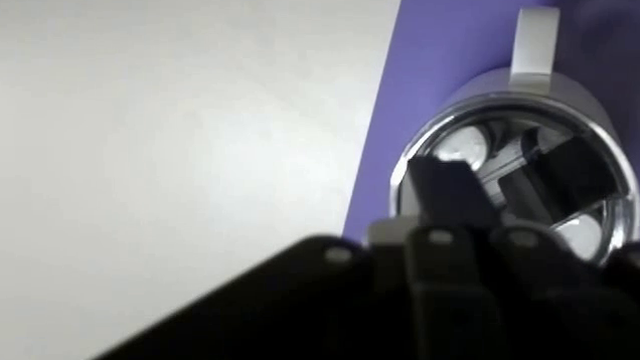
The picture puts the lid seen at 525,135 at a depth of 26.7 centimeters.
From the camera's viewpoint, the closer of the spot at pixel 238,223 and the handle seen at 534,41 is the handle seen at 534,41.
Relative to the camera, the spot at pixel 596,105 sits at a depth of 30.9 centimeters.
By my estimate, the spot at pixel 156,171 is 42.0 centimeters from the camera.
